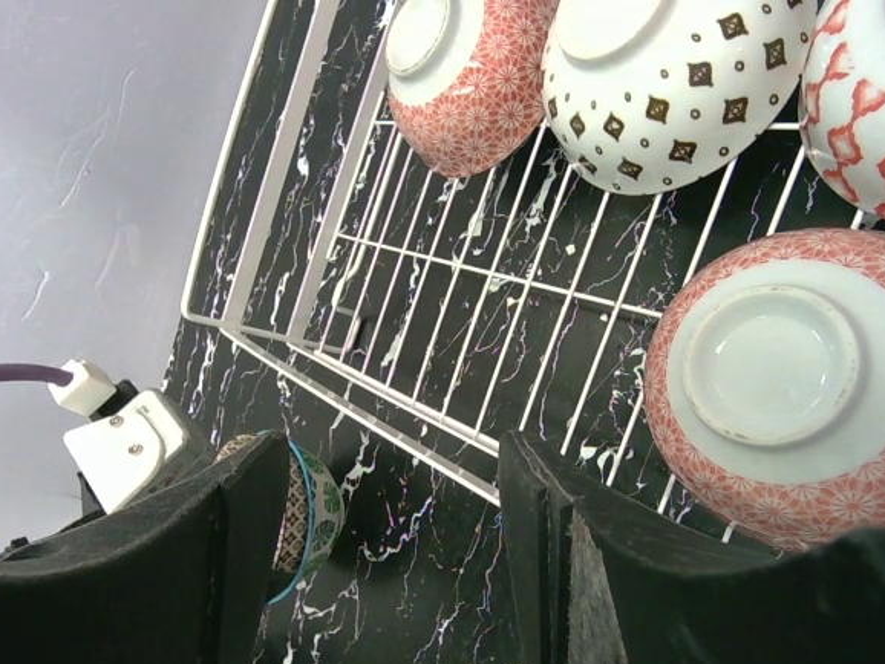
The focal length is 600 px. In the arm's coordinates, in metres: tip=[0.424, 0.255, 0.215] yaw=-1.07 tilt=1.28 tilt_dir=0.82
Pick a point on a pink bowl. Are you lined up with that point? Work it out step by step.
Pink bowl: pixel (832, 473)
Going straight down, the gripper lands at: (697, 482)
Error right in the image ≈ 0.073 m
Error up in the image ≈ -0.007 m
Image right, in the arm's axes = (cos(yaw), sin(yaw)) = (cos(-1.07), sin(-1.07)) = (0.480, -0.877)
Image up, in the arm's axes = (-sin(yaw), cos(yaw)) = (0.877, 0.480)
Move = error right * image right + error up * image up = 0.073 * (0.480, -0.877) + (-0.007) * (0.877, 0.480) = (0.029, -0.067) m
Goal = tip + move = (0.424, 0.255) + (0.029, -0.067) = (0.453, 0.188) m
Distance to move = sqrt(0.029^2 + (-0.067)^2) = 0.073 m
Lined up (within 0.02 m)? 0.073 >= 0.02, so no
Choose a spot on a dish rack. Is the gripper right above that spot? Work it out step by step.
Dish rack: pixel (458, 312)
Going straight down, the gripper lands at: (697, 482)
Error right in the image ≈ -0.142 m
Error up in the image ≈ 0.122 m
Image right, in the arm's axes = (cos(yaw), sin(yaw)) = (cos(-1.07), sin(-1.07)) = (0.480, -0.877)
Image up, in the arm's axes = (-sin(yaw), cos(yaw)) = (0.877, 0.480)
Move = error right * image right + error up * image up = -0.142 * (0.480, -0.877) + 0.122 * (0.877, 0.480) = (0.039, 0.183) m
Goal = tip + move = (0.424, 0.255) + (0.039, 0.183) = (0.463, 0.438) m
Distance to move = sqrt(0.039^2 + 0.183^2) = 0.187 m
Lined up (within 0.02 m)? 0.187 >= 0.02, so no
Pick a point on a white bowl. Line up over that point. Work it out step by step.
White bowl: pixel (662, 87)
Going straight down, the gripper lands at: (697, 482)
Error right in the image ≈ 0.040 m, ignoring height (the point only appears left of the landing spot because of the viewpoint)
Error up in the image ≈ 0.142 m
Image right, in the arm's axes = (cos(yaw), sin(yaw)) = (cos(-1.07), sin(-1.07)) = (0.480, -0.877)
Image up, in the arm's axes = (-sin(yaw), cos(yaw)) = (0.877, 0.480)
Move = error right * image right + error up * image up = 0.040 * (0.480, -0.877) + 0.142 * (0.877, 0.480) = (0.144, 0.033) m
Goal = tip + move = (0.424, 0.255) + (0.144, 0.033) = (0.568, 0.288) m
Distance to move = sqrt(0.144^2 + 0.033^2) = 0.148 m
Already lined up (within 0.02 m)? 0.148 >= 0.02, so no
